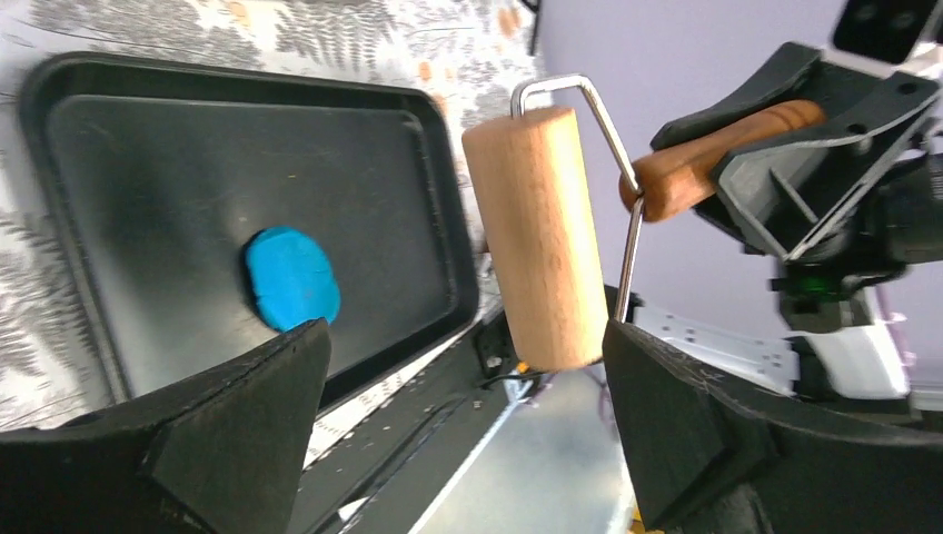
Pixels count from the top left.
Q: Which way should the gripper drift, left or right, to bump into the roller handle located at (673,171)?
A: Right
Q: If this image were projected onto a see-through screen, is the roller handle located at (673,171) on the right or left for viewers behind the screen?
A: Left
